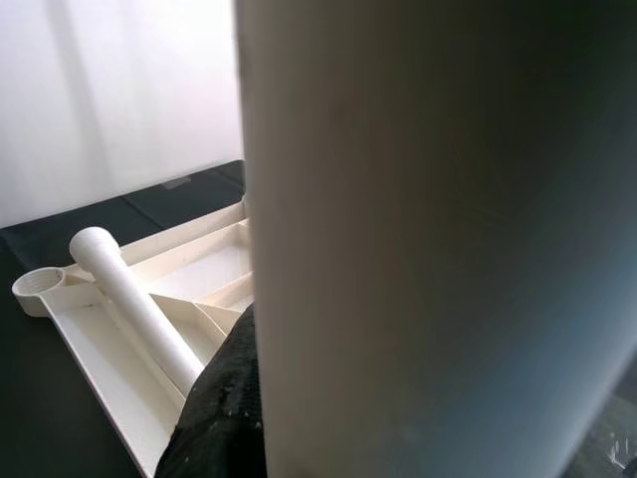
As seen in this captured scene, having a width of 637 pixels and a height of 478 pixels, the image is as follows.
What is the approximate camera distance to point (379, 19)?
0.118 ft

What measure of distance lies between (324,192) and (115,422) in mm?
361

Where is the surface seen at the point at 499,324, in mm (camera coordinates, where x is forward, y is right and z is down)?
(45, 20, 9)

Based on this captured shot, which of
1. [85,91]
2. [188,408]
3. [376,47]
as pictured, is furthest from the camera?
[85,91]

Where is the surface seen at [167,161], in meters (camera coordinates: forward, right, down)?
(0.789, -0.293, -0.154)

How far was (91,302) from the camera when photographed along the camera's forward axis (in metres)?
0.444

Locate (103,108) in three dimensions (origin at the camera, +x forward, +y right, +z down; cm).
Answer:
(67.4, -35.9, -22.2)

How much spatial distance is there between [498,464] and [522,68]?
5.3cm

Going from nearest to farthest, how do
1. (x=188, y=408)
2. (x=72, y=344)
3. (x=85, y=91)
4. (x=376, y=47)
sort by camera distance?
(x=376, y=47)
(x=188, y=408)
(x=72, y=344)
(x=85, y=91)

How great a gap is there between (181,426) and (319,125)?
5.6cm

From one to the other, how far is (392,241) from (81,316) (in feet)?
1.549

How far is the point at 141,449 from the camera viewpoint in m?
0.307

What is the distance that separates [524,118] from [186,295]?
45.7 centimetres

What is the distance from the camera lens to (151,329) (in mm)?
377

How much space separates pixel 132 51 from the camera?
668mm

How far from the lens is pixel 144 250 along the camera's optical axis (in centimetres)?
51.4

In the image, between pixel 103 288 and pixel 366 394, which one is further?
pixel 103 288

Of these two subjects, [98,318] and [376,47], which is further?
[98,318]

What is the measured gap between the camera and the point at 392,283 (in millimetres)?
44

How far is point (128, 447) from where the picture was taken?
31.1 centimetres

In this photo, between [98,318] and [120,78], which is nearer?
[98,318]

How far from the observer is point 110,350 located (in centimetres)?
38.9

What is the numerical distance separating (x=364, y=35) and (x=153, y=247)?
53.2cm
